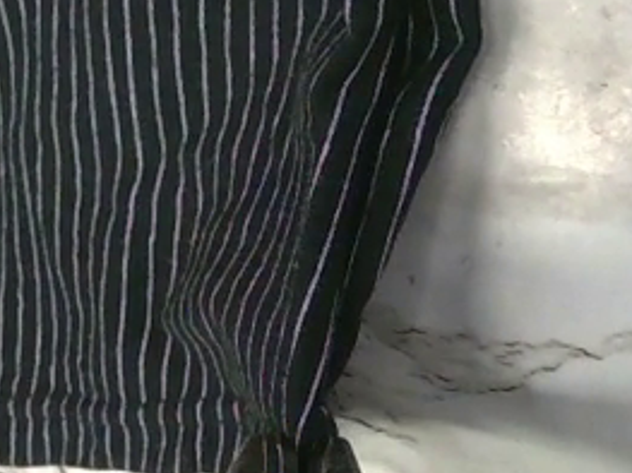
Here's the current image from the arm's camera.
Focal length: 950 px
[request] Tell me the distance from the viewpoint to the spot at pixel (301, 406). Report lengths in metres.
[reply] 0.149 metres or so.
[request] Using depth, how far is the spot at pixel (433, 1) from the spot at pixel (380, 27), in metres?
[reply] Approximately 0.008 metres.
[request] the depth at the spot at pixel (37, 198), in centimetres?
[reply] Somewhere near 19.0 centimetres.
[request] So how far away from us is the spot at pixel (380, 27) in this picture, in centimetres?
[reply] 14.0 centimetres.
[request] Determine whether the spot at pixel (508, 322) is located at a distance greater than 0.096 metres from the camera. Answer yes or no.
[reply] yes
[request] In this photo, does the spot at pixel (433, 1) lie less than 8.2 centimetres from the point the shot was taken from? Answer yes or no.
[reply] no
